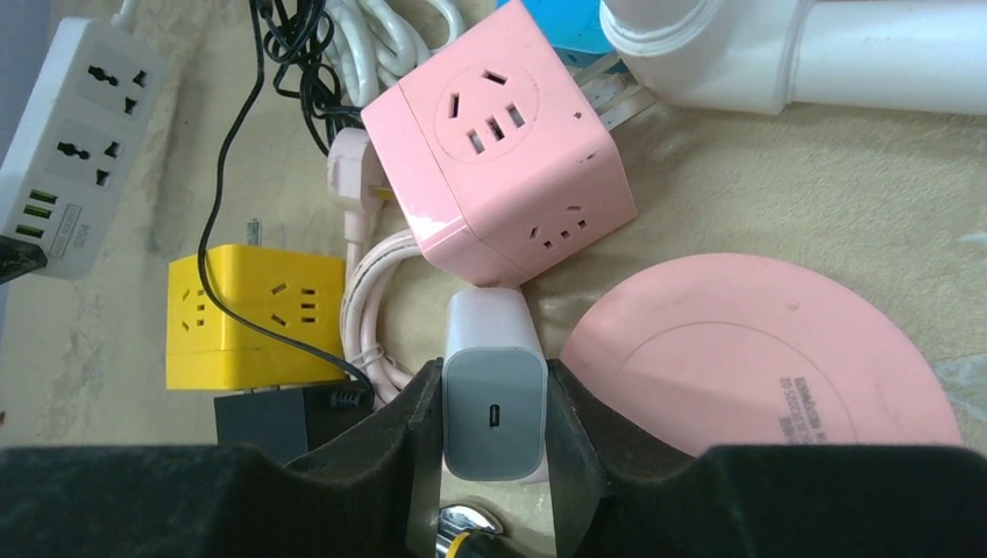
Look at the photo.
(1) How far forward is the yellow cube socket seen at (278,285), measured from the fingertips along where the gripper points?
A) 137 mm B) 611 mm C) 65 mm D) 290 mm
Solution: C
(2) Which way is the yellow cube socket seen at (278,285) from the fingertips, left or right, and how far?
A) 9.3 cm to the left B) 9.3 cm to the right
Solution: A
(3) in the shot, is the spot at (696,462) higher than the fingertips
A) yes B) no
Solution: B
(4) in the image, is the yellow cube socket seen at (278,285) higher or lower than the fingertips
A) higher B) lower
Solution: A
